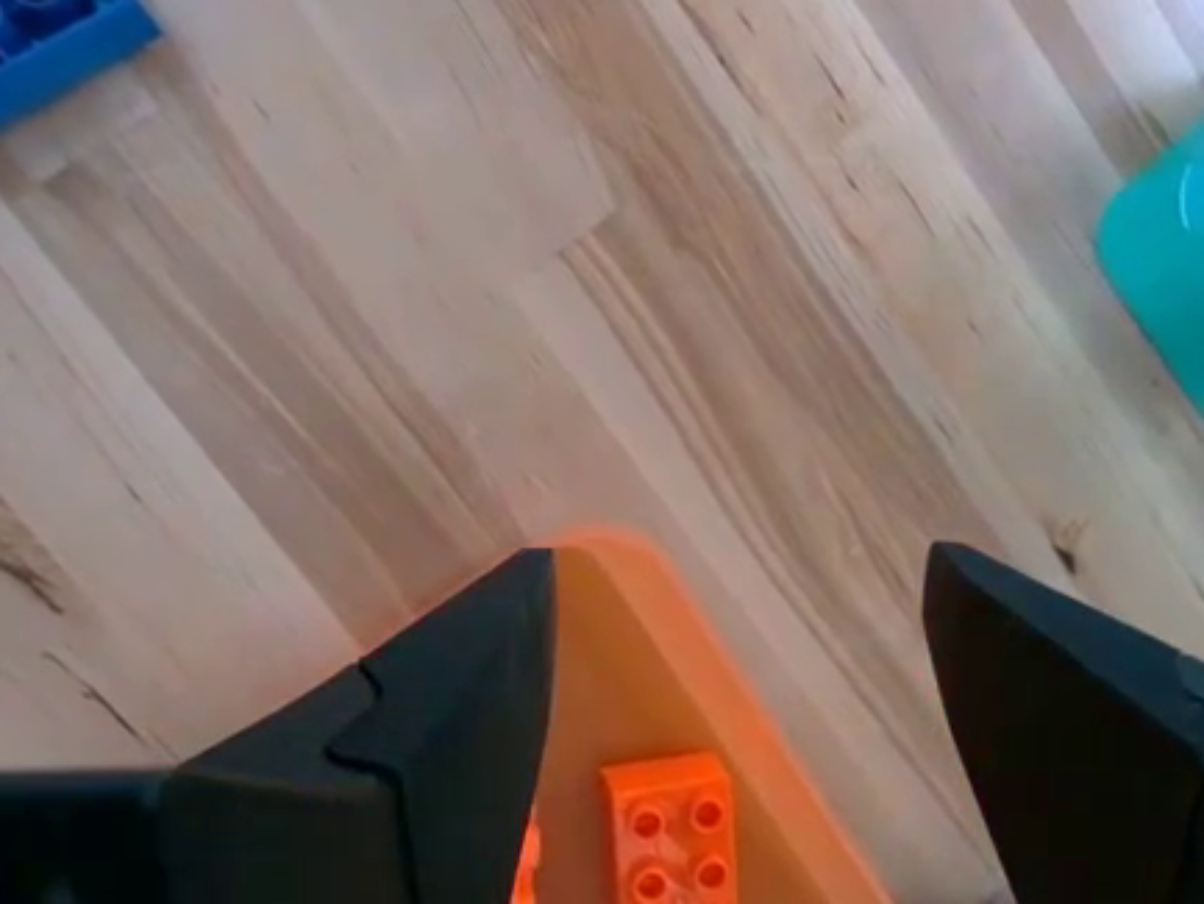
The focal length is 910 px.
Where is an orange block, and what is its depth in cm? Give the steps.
Position in the image: (668, 796)
Edge pixels: (616, 851), (734, 837)
Size in the image = √((734 − 616)² + (851 − 837)²) = 119 px
Actual size ≈ 3.2 cm
Distance = focal length × actual size / size in the image = 910 × 3.2 / 119 = 24.5 cm
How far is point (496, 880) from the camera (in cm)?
8.1
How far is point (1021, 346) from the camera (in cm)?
27.8
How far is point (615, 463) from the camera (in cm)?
25.2
